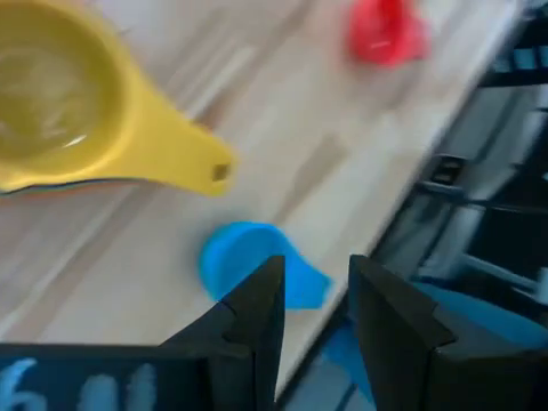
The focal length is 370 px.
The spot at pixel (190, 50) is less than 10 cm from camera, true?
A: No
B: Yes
A: No
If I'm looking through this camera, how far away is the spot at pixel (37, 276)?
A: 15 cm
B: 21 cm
B: 21 cm
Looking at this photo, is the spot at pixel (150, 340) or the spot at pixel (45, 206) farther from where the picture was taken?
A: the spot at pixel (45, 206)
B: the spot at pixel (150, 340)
B: the spot at pixel (150, 340)
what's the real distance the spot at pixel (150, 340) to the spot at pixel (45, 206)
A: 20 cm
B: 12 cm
B: 12 cm
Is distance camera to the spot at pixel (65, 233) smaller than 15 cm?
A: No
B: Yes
A: No
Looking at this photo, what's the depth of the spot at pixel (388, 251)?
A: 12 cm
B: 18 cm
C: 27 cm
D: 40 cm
D: 40 cm
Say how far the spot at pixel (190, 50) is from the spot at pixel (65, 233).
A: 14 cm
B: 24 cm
A: 14 cm
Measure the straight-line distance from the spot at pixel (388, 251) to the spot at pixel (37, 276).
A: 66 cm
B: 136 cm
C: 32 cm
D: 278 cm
C: 32 cm
